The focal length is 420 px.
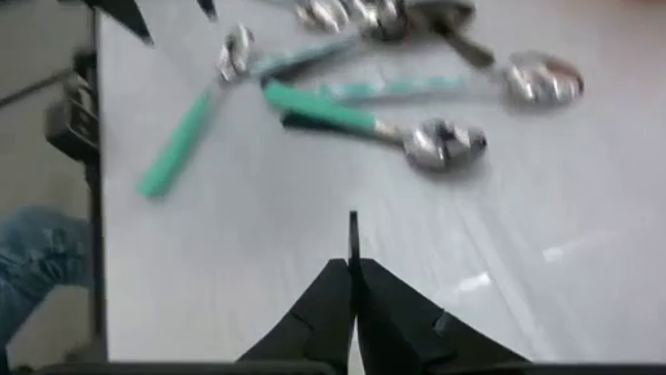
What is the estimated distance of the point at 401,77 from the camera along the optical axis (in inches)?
14.31

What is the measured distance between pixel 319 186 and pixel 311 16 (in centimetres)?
20.0

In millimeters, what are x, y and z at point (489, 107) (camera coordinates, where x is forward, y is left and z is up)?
(327, -118, 60)

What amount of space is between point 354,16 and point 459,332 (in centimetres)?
39.5

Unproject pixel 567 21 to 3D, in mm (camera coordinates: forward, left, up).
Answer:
(351, -188, 133)

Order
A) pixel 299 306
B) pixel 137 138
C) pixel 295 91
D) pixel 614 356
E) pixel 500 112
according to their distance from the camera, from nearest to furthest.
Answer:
1. pixel 299 306
2. pixel 614 356
3. pixel 500 112
4. pixel 295 91
5. pixel 137 138

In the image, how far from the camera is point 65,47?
80.26 inches

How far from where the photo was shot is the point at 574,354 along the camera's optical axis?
0.765ft

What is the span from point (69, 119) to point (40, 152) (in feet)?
5.478

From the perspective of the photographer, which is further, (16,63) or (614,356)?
(16,63)

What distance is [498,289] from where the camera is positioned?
10.20 inches

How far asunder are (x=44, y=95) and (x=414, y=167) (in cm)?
216.1

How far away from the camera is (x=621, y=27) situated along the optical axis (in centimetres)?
33.5

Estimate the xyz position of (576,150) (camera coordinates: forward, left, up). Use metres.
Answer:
(0.294, -0.165, 0.025)

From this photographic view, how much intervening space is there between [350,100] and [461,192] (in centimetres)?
12.5

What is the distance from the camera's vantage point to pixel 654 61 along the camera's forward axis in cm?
31.4

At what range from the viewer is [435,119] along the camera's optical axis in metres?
0.334

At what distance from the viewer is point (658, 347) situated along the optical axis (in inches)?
8.93

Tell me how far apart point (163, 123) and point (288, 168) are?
0.150 metres

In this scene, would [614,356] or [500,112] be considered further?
[500,112]

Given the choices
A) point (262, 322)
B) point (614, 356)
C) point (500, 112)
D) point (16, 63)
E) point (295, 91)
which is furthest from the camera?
point (16, 63)

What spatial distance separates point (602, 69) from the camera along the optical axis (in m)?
0.320

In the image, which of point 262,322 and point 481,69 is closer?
point 262,322
